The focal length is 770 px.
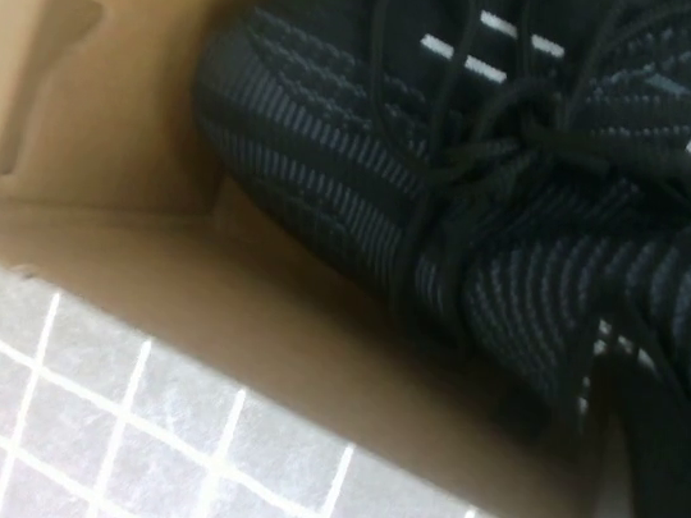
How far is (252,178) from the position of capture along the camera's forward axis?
22.2cm

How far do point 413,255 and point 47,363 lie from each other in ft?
0.70

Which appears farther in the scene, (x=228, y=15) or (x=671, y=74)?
(x=228, y=15)

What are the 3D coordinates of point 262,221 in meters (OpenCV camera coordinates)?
(-0.031, -0.014, 0.290)

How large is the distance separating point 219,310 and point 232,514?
13.7 centimetres

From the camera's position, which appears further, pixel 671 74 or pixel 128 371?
pixel 128 371

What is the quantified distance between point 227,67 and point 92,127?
0.04 metres

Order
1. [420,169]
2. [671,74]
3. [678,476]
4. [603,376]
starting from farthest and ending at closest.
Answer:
[420,169], [671,74], [603,376], [678,476]

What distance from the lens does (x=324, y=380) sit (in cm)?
16.9

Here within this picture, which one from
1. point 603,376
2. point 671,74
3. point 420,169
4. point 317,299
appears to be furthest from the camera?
point 317,299

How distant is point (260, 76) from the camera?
0.21 metres

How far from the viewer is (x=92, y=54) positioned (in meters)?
0.21

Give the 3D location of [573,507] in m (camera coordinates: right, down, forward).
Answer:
(0.043, 0.047, 0.145)

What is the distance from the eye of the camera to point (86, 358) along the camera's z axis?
329 mm

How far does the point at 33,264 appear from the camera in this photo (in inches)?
7.02

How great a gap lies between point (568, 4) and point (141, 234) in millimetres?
143

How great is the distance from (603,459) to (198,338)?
8.8 centimetres

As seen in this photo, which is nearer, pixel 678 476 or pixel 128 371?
pixel 678 476

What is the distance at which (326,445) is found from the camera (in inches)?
11.25

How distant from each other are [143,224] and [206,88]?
54 millimetres

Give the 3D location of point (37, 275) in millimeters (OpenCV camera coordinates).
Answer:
(-69, 4, 175)

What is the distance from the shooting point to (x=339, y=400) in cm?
15.9

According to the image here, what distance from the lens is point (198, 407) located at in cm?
30.7
